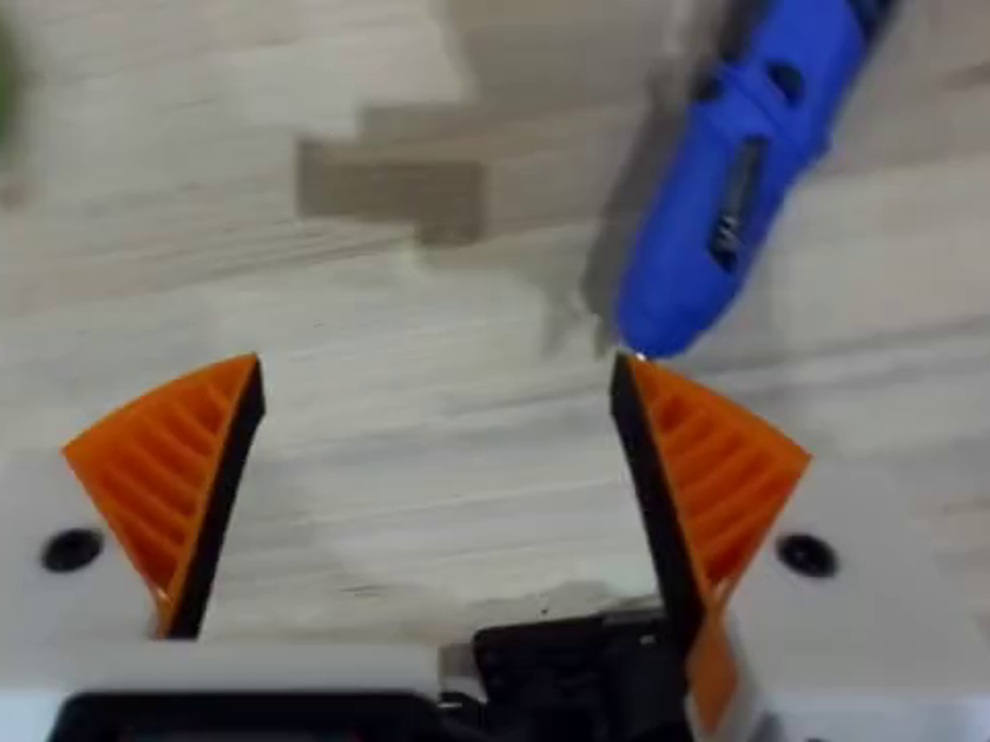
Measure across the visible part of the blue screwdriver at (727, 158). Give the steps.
Actual span ~ 4.4 cm
Edge pixels: (683, 137), (789, 187)
Span in the image = sqrt((789 - 683)**2 + (187 - 137)**2) = 117 px
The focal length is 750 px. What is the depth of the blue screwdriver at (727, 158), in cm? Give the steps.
Distance from the camera = focal length * actual span / span in the image = 750 * 4.4 / 117 = 28.2 cm
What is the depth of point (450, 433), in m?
0.381
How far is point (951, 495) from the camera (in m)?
0.395
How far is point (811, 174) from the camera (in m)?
0.320
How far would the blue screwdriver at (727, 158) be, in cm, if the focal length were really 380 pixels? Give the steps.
Distance from the camera = focal length * actual span / span in the image = 380 * 4.4 / 117 = 14.3 cm
